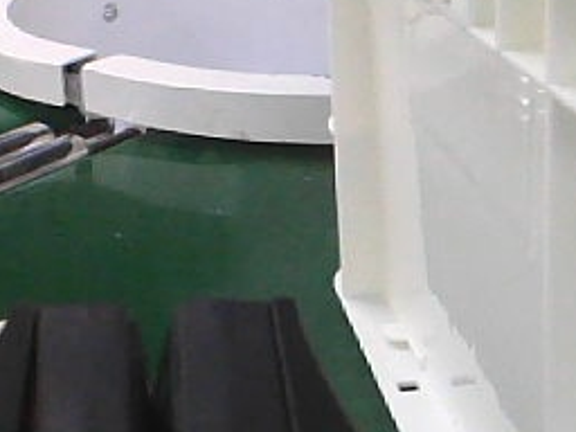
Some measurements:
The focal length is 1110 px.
> What is the distance between the camera and the surface at column 304, row 313? (Unit: cm) Say it as you would aloud.
fifty-one centimetres
> Estimate the distance from the camera to the surface at column 41, row 293. (Unit: cm) Say it as you would aloud.
fifty-three centimetres
> Less than 90 centimetres between the lens and the surface at column 394, row 104?
yep
> Tell me if the surface at column 300, row 61 is beyond 50 centimetres from the camera.
yep
> What's the distance from my viewpoint to the surface at column 388, row 253? (Unit: cm) Say it as you would aloud.
forty-eight centimetres
